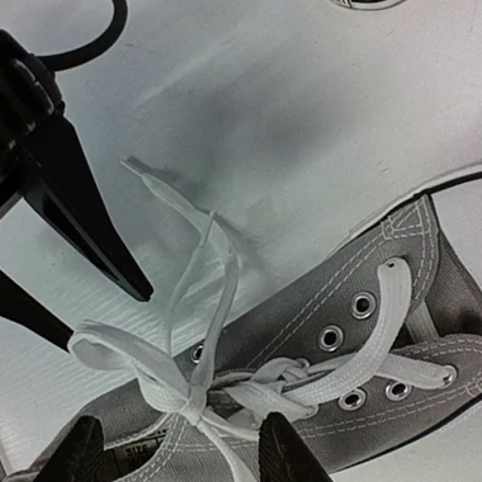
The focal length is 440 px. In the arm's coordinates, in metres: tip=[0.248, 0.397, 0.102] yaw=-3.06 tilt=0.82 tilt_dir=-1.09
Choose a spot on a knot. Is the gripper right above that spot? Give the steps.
Knot: pixel (198, 393)
Spot straight below the gripper: (237, 404)
Gap right in the picture: about -0.011 m
Gap up in the picture: about 0.005 m
Picture right, in the arm's axes = (cos(yaw), sin(yaw)) = (cos(-3.06), sin(-3.06)) = (-0.997, -0.082)
Picture up, in the arm's axes = (-sin(yaw), cos(yaw)) = (0.082, -0.997)
Move = gap right * picture right + gap up * picture up = -0.011 * (-0.997, -0.082) + 0.005 * (0.082, -0.997) = (0.011, -0.004) m
Goal = tip + move = (0.248, 0.397) + (0.011, -0.004) = (0.259, 0.393) m
Distance to move = sqrt(0.011^2 + (-0.004)^2) = 0.012 m
Lined up (within 0.02 m)? 0.012 < 0.02, so yes
